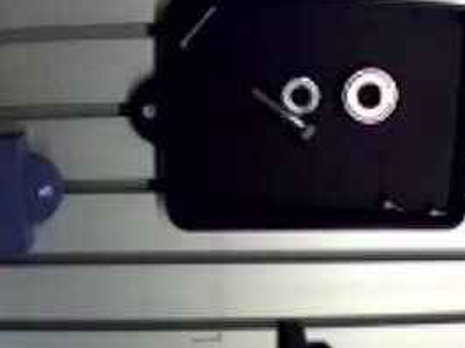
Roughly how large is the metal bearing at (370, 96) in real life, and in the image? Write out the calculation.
True size ≈ 3.5 cm
Edges: (350, 76), (389, 115)
Apparent size = √((389 − 350)² + (115 − 76)²) = 55 px
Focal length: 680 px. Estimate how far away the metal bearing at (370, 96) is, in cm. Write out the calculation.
Depth = focal length × true size / apparent size = 680 × 3.5 / 55 = 43.3 cm
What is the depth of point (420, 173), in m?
0.440
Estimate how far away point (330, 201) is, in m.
0.443
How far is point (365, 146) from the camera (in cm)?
43.1
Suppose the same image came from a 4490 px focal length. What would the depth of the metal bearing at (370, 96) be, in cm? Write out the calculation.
Depth = focal length × true size / apparent size = 4490 × 3.5 / 55 = 285.7 cm
